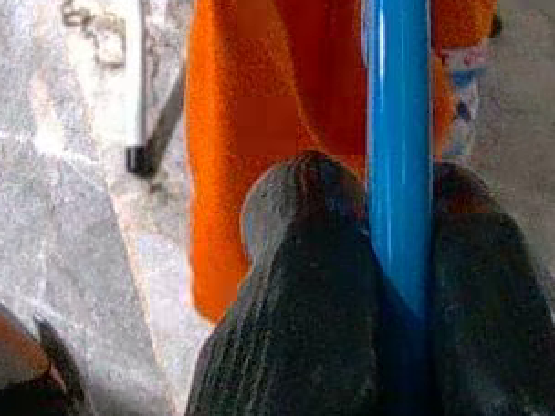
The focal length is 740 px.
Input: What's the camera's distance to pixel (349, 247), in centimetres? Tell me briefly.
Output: Approximately 7.3 cm.
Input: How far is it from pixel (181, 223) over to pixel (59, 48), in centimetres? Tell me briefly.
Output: Straight line: 34.4 cm.
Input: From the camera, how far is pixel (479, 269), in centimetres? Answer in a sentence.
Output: Pixel (479, 269) sits about 6.9 cm away.
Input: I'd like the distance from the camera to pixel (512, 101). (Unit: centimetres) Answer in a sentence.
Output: It's roughly 89.2 cm from the lens.
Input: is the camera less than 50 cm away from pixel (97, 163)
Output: no
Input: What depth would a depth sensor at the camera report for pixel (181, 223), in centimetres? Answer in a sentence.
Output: It's 86.8 cm away.
